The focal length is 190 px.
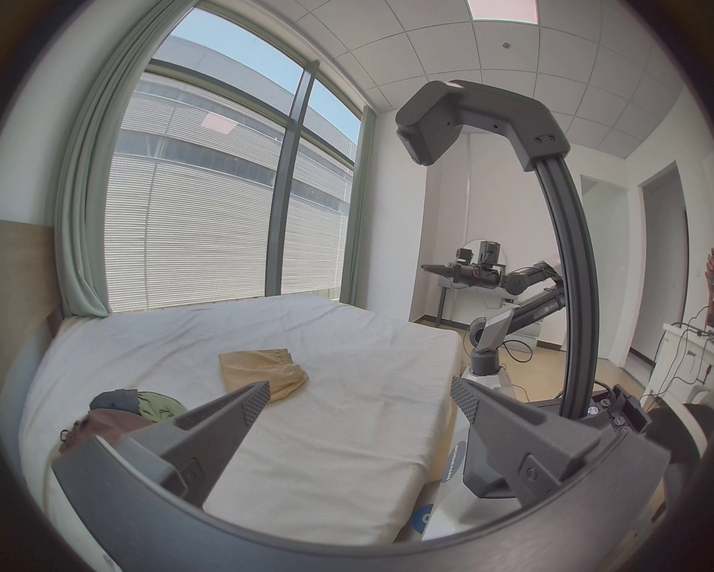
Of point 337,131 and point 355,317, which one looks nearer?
point 355,317

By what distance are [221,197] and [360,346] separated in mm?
1459

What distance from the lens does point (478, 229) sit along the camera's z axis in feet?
7.703

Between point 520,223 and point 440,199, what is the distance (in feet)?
3.902

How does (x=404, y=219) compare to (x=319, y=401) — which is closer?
(x=319, y=401)

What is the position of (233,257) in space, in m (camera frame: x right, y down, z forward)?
(-1.003, -0.233, 1.395)

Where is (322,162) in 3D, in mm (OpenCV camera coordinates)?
(-393, -1401, 1941)

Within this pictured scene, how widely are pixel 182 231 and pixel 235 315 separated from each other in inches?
28.69

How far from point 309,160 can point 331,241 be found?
0.952m

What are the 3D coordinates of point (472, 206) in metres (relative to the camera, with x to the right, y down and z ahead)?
(1.631, -1.129, 2.352)

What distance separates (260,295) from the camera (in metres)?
1.690

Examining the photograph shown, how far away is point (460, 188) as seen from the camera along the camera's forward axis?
2.393 metres

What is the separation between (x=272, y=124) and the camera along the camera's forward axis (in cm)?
134.8

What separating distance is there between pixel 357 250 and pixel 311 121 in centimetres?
157.8

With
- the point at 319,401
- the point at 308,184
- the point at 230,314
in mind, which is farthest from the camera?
the point at 308,184

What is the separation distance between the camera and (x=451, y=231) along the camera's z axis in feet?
8.262

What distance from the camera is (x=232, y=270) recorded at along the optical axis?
4.607 ft

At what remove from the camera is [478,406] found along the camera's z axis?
6.7cm

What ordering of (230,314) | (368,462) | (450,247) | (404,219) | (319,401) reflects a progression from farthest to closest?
(450,247) → (404,219) → (230,314) → (319,401) → (368,462)

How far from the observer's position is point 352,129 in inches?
87.41

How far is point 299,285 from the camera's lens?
1960 mm

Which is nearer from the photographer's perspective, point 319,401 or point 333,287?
point 319,401

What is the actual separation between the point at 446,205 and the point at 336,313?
2.292m
